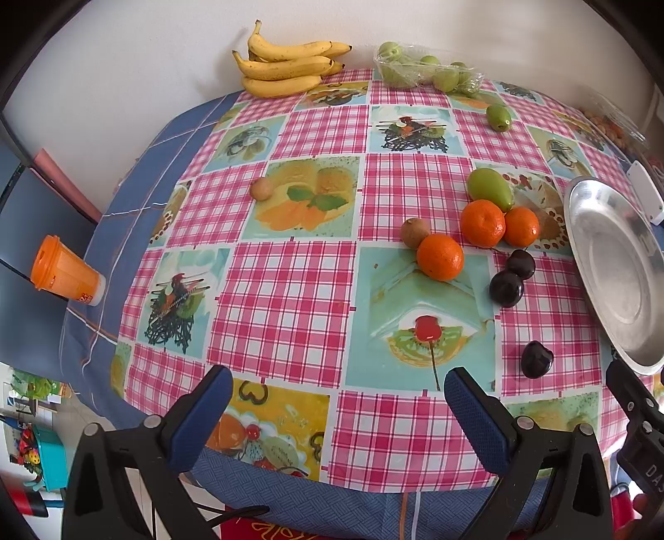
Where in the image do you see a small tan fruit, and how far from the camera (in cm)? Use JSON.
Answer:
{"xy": [262, 188], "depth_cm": 24.4}

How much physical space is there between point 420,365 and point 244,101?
22.47 inches

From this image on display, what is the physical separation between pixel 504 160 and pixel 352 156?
18.8cm

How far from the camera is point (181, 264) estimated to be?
0.253 meters

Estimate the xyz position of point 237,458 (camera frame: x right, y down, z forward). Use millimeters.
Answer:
(-81, 135, 165)

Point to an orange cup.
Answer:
(62, 272)

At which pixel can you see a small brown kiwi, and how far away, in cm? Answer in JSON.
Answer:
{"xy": [414, 233], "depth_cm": 18.9}

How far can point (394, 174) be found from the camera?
0.243 metres

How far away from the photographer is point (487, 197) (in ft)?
0.606

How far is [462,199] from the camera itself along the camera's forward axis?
219 mm

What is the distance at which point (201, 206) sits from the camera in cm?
28.5

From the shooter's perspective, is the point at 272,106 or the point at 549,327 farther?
the point at 272,106

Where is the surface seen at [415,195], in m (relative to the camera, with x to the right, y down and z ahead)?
(0.077, -0.095, 0.229)

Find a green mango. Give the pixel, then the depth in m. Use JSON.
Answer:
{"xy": [490, 189], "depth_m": 0.181}

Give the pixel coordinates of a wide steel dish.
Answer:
(577, 233)

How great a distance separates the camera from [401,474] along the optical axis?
0.464ft

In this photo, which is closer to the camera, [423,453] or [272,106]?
[423,453]

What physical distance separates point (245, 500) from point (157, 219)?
369mm

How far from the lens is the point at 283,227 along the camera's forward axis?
24.1 cm

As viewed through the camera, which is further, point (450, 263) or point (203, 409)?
point (450, 263)

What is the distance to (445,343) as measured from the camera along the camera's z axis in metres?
0.174

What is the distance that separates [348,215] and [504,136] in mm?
259
